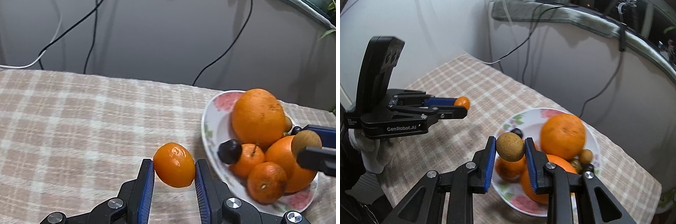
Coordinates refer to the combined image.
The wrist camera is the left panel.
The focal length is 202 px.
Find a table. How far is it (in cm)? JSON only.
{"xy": [31, 131], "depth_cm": 17.0}
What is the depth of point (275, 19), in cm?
37.9
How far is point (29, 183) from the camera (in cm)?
13.9
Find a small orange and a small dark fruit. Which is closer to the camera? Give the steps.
Small orange: at (174, 164), depth ≈ 11.1 cm
Small dark fruit: at (229, 151), depth ≈ 18.6 cm
Depths: 11.1 < 18.6
Closer to the camera: small orange
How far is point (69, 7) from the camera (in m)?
0.298
